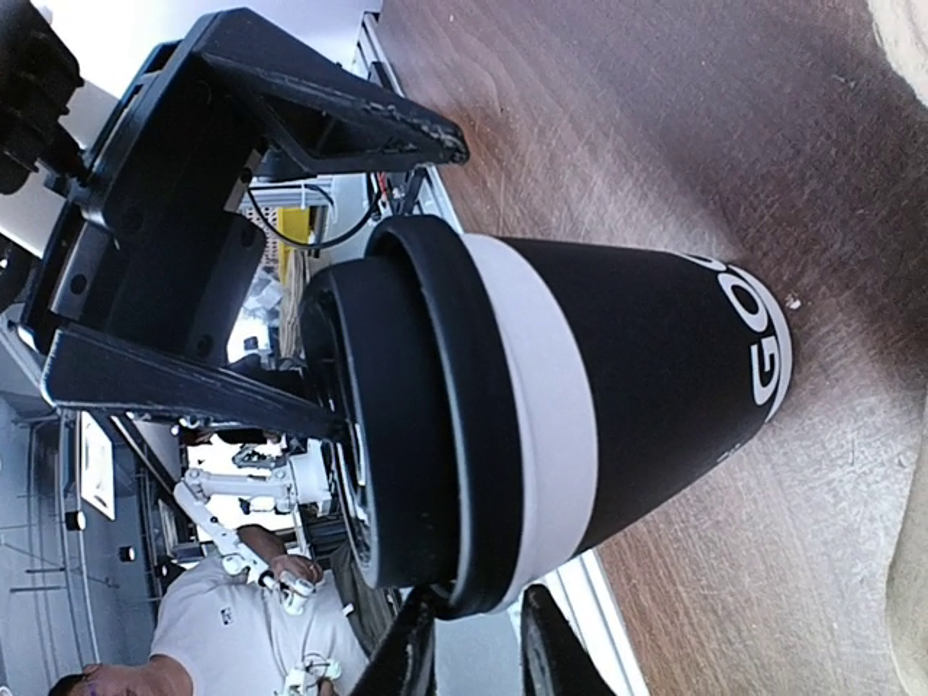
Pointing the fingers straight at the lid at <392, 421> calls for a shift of 0.013 m left and 0.047 m up.
